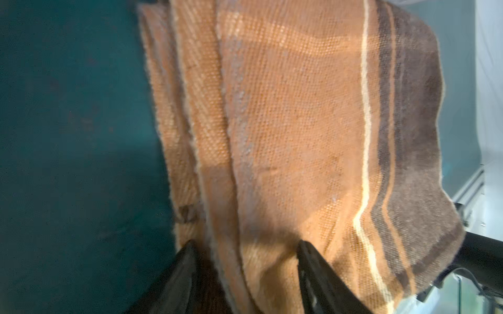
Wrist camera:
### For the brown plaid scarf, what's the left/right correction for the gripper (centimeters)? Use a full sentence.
The left/right displacement of the brown plaid scarf relative to the tool tip is 2.3 centimetres right.

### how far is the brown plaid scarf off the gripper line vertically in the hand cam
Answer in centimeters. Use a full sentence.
Looking through the wrist camera, the vertical separation between the gripper's forward line and the brown plaid scarf is 7.5 centimetres up.

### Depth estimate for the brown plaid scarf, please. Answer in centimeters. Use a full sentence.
The distance from the camera to the brown plaid scarf is 8.6 centimetres.

